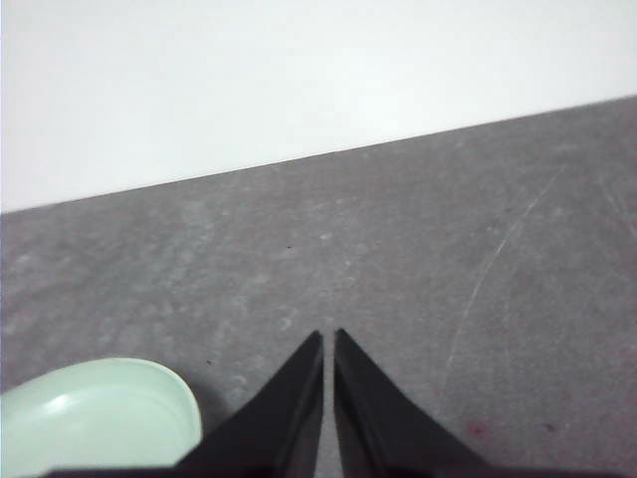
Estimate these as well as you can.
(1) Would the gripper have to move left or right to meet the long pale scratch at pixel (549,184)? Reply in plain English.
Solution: The lateral correction needed for the long pale scratch at pixel (549,184) is to the right.
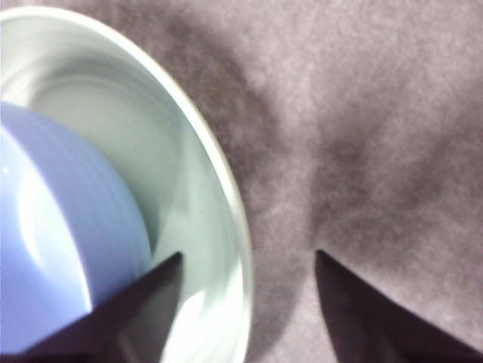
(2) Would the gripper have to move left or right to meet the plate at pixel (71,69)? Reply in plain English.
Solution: The lateral correction needed for the plate at pixel (71,69) is to the left.
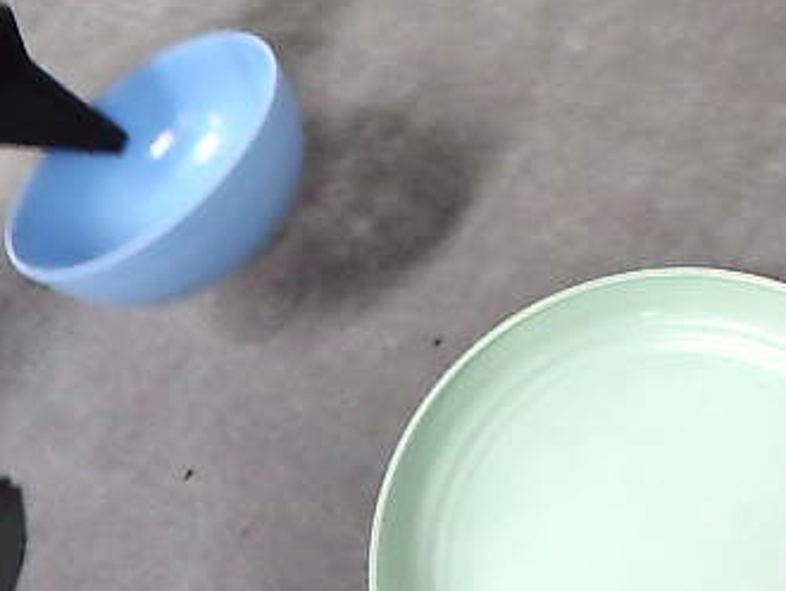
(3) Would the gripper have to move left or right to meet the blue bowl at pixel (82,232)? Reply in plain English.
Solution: The lateral correction needed for the blue bowl at pixel (82,232) is to the left.
